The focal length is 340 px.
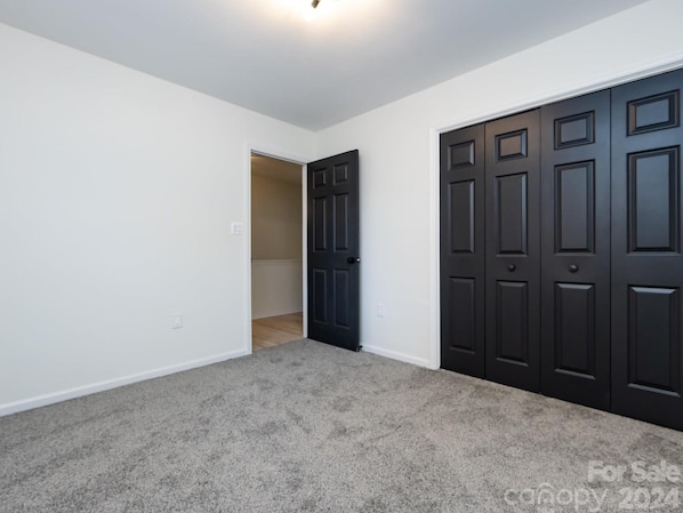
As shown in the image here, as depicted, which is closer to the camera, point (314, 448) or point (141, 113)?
point (314, 448)

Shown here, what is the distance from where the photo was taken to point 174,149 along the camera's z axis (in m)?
2.82

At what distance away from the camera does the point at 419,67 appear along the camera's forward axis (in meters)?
2.57

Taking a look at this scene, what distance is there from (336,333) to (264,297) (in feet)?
6.78

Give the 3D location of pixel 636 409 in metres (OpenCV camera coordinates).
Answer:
(1.72, 0.89, 1.99)

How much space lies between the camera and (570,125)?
2185 millimetres

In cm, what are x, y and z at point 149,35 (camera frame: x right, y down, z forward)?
(-125, -143, 218)

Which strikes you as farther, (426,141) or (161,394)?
(426,141)

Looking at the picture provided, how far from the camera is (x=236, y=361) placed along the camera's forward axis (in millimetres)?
3101

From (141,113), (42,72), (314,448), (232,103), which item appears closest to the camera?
(314,448)

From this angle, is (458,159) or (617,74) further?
(458,159)

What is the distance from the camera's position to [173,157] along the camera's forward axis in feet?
9.23

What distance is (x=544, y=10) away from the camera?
1961 mm

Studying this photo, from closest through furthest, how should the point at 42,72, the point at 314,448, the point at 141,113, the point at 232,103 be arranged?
1. the point at 314,448
2. the point at 42,72
3. the point at 141,113
4. the point at 232,103

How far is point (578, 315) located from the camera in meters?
2.19

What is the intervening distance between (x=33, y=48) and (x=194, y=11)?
1170 millimetres

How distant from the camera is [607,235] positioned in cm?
206

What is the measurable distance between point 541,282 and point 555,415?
32.5 inches

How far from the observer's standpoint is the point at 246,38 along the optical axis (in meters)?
2.20

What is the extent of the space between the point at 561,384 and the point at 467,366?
646mm

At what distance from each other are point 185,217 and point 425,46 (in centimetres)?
228

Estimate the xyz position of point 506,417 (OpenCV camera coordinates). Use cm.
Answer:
(98, 95, 202)

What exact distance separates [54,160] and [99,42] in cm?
85
